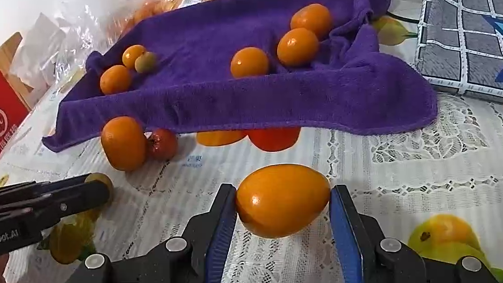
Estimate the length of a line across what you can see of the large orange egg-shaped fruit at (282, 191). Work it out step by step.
Real span ≈ 3.1 cm
Endpoints: (282, 164), (282, 237)
Apparent span = 237 − 164 = 73 px
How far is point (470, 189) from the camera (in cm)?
12.7
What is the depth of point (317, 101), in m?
0.177
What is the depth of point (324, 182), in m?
0.117
